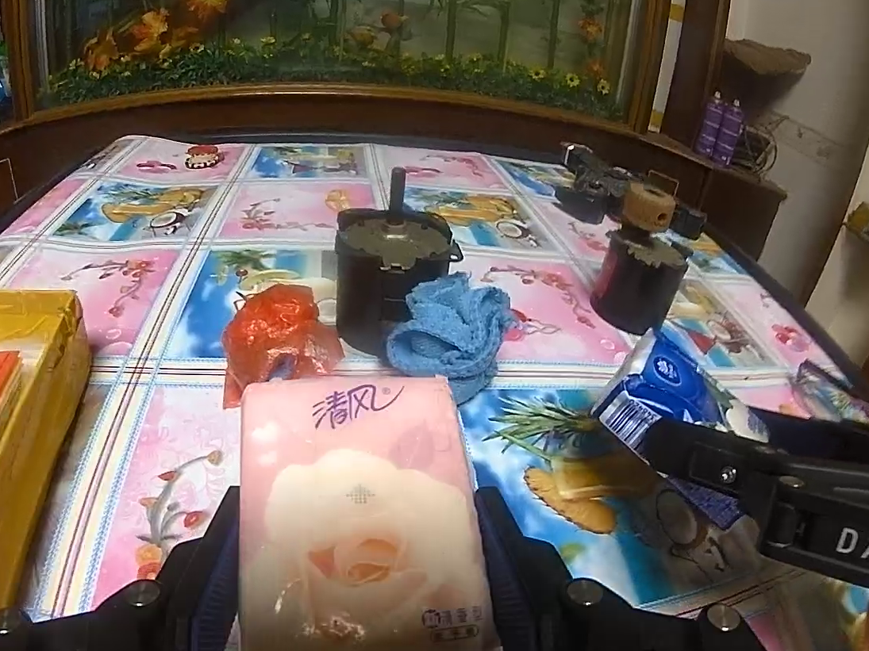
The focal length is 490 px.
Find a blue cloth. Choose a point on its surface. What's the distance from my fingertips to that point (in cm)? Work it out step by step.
Where the fingertips would meet: at (362, 496), depth ≈ 13.1 cm
Blue cloth: at (454, 333), depth ≈ 20.9 cm
Forward = object depth − fingertip depth = 20.9 − 13.1 = 7.8 cm
Right of the fingertips ≈ 3.9 cm
Down from the fingertips ≈ -5.0 cm
Straight-line distance = √(forward² + right² + down²) = √(7.8² + 3.9² + (-5.0)²) = 10.1 cm
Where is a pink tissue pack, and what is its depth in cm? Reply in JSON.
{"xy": [362, 555], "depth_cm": 9.8}
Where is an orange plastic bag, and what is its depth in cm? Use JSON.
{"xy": [278, 326], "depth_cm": 22.1}
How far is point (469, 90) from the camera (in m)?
1.181
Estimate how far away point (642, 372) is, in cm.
16.4
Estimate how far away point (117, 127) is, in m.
1.106
